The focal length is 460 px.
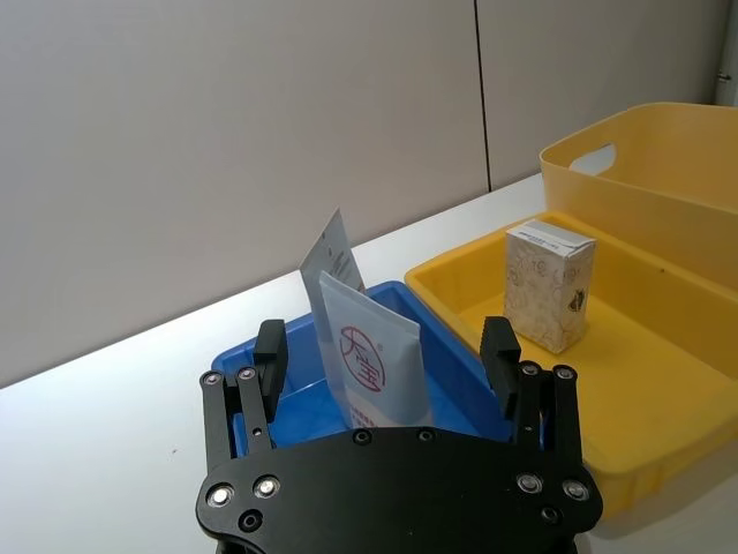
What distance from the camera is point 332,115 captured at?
533mm

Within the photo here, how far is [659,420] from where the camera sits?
32.3 cm

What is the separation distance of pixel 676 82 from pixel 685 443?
0.73 metres

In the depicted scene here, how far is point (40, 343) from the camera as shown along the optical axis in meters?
0.52

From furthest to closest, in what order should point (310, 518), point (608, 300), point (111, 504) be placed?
point (608, 300) > point (111, 504) > point (310, 518)

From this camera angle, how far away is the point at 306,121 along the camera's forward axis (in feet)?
1.72

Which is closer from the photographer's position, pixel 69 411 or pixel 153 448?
pixel 153 448

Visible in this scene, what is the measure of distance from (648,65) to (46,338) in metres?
0.91

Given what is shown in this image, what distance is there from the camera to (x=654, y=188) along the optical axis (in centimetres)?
55.0

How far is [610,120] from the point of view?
492mm

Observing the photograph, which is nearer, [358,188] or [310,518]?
[310,518]

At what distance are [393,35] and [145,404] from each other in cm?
48.0

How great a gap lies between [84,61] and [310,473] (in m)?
0.46

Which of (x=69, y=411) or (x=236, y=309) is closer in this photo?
(x=69, y=411)

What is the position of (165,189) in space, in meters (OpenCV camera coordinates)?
(-0.222, -0.097, 0.494)

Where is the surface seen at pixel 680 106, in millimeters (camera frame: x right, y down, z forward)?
(347, -190, 497)

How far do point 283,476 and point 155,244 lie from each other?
0.47 m

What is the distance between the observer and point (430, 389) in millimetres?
384

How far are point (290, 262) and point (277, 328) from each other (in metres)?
0.44

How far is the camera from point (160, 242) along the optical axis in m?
0.52

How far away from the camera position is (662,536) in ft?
0.87

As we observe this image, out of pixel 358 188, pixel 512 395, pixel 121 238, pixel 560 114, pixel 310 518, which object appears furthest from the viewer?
pixel 560 114

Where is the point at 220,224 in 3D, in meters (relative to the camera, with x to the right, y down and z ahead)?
(-0.175, -0.064, 0.539)
